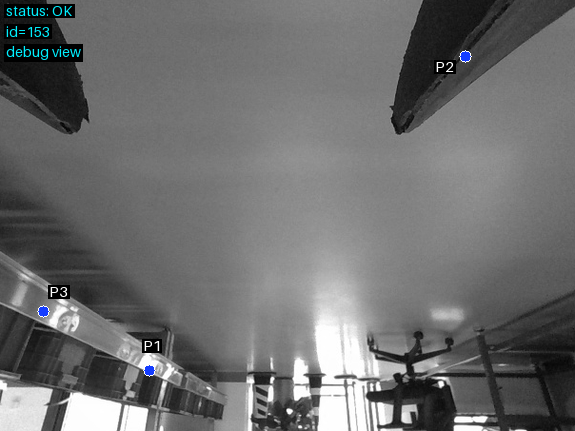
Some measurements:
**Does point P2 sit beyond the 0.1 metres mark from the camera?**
Nope

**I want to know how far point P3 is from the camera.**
1.05 metres from the camera.

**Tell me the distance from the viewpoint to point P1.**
Looks like 1.86 metres.

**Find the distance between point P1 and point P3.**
Approximately 0.96 metres.

